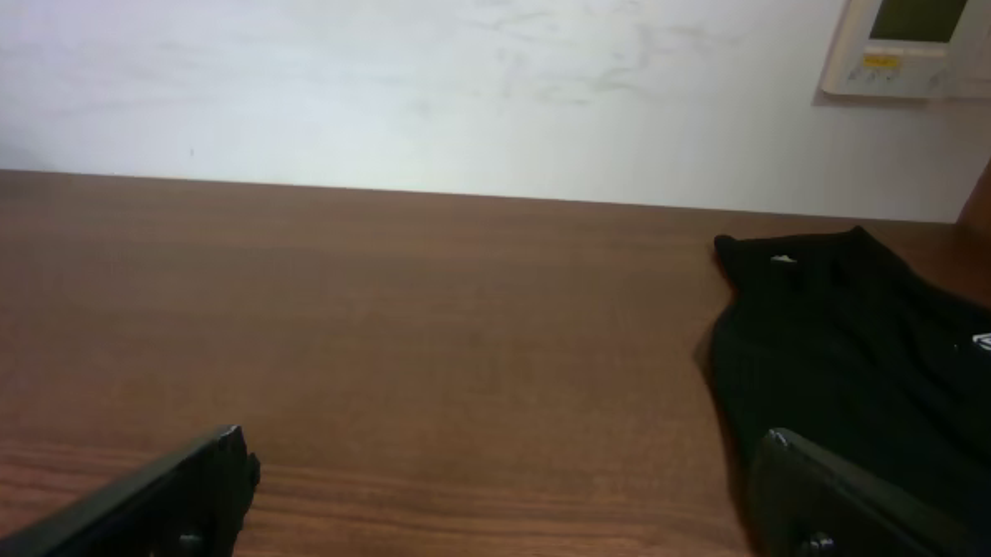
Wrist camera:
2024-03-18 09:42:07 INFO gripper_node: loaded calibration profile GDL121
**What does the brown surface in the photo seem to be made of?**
It seems to be made of wood.

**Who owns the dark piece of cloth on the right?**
Can't tell from the photo.

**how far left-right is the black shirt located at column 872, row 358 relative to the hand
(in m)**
Right: 0.267 meters

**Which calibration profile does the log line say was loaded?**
The log line says calibration profile GDL121 was loaded.

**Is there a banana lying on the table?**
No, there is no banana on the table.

